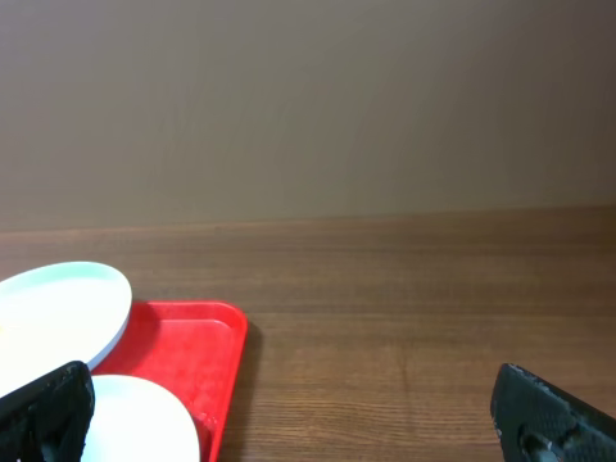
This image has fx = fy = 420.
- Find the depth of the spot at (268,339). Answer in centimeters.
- 38.4 centimeters
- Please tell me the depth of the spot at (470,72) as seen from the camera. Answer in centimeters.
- 53.1 centimeters
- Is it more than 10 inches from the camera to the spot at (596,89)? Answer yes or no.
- yes
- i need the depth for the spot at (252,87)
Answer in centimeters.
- 54.5 centimeters
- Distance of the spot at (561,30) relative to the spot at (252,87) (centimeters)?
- 38.4 centimeters
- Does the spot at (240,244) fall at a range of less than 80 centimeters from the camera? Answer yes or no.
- yes
